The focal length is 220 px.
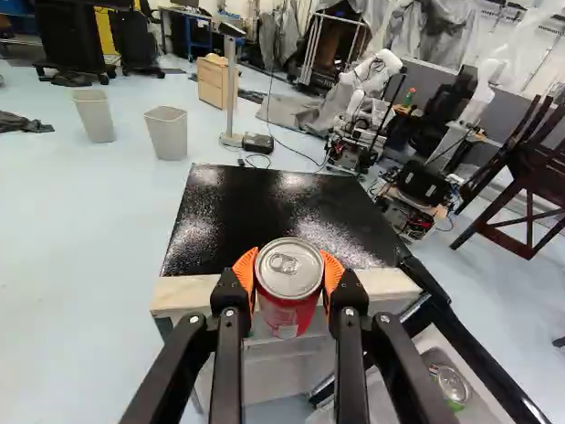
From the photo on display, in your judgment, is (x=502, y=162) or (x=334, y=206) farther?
(x=502, y=162)

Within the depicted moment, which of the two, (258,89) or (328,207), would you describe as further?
(258,89)

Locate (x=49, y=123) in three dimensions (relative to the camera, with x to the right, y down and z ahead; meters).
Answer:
(-2.283, -0.863, 2.204)

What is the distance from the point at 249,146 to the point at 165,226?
1.389 m

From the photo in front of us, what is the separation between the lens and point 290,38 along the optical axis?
6.300 m

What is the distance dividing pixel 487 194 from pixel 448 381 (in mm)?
3359

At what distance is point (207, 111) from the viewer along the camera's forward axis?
3221 millimetres

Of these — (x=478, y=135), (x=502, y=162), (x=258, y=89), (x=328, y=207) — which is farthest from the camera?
(x=258, y=89)

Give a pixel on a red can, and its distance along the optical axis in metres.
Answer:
(290, 283), 0.150 metres

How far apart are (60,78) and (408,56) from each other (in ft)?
15.366

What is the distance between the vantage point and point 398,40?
2.875 metres

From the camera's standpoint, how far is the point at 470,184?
6.839ft

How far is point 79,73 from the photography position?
3.278m

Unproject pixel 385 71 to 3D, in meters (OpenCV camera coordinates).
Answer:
(0.944, -1.279, 2.001)

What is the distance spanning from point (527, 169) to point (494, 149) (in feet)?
4.292

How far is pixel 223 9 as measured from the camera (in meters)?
5.531

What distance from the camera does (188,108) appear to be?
3184mm

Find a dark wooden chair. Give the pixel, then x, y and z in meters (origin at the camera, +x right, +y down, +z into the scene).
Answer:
(538, 177), at (1.639, -0.221, 1.291)

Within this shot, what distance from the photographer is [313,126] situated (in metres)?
3.105
